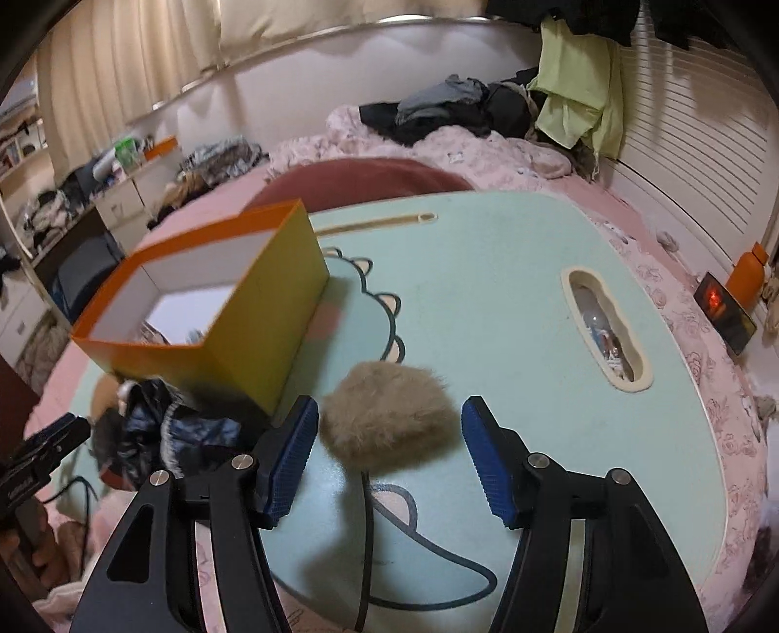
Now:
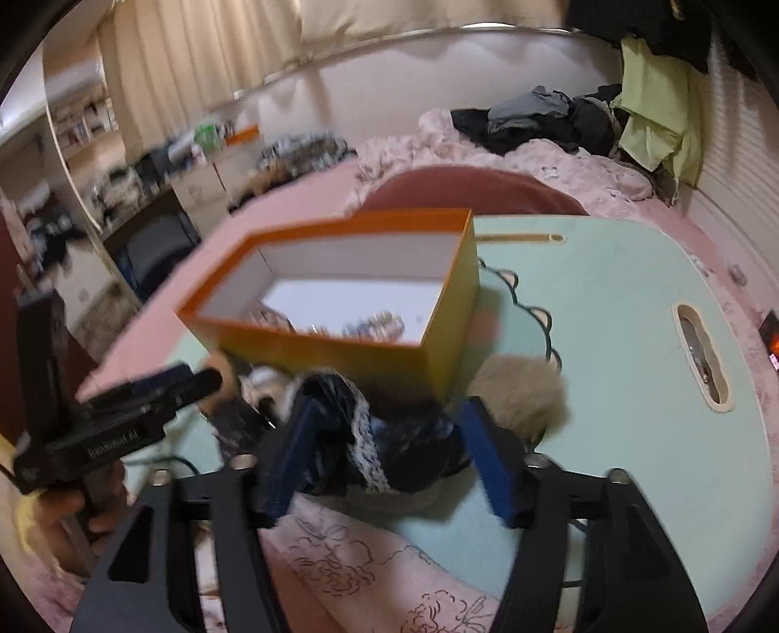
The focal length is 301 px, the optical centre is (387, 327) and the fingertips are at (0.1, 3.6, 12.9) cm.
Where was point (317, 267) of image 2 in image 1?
[193, 278]
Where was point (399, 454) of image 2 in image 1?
[191, 454]
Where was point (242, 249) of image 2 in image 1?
[127, 269]
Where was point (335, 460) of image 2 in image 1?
[149, 459]
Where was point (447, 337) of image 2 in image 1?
[263, 333]
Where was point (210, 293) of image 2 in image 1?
[100, 317]
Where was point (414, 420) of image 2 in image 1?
[206, 420]
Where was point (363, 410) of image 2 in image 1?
[170, 412]
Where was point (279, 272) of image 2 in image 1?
[163, 288]
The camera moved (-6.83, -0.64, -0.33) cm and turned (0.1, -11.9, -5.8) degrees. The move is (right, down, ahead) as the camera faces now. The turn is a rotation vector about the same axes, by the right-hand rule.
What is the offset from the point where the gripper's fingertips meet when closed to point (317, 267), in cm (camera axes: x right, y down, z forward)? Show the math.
Match in image 1: (193, 278)
Lens distortion: too large to triangulate
Depth by eye ~ 30.0 cm
Right of the camera ~ -7.2 cm
Down from the camera ~ -6.2 cm
From the fingertips = (right, down, depth) - fingertips = (-7.2, -6.2, 30.0) - (0.1, 3.6, 12.9) = (-7.3, -9.8, 17.1) cm
If I closed now, would that point be between the fingertips? no
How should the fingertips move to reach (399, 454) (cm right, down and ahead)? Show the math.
Match in image 1: (191, 454)
Lens distortion: too large to triangulate
Depth by eye ~ 11.3 cm
Right of the camera ~ 0.5 cm
Down from the camera ~ 5.1 cm
From the fingertips = (right, down, depth) - fingertips = (0.5, 5.1, 11.3) - (0.1, 3.6, 12.9) = (0.4, 1.5, -1.6) cm
If I closed now, would that point be between the fingertips? yes
